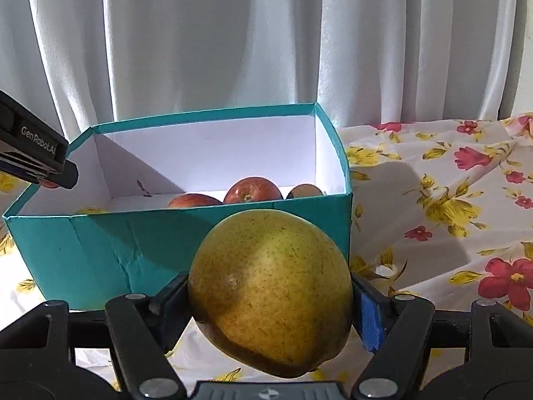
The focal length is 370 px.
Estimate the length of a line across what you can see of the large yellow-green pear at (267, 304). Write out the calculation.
Actual size ≈ 5.0 cm
Edges: (244, 364), (302, 219)
Size in pixels = √((302 - 244)² + (364 - 219)²) = 156 px
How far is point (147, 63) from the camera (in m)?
0.543
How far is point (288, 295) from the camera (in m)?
0.101
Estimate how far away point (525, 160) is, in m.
0.490
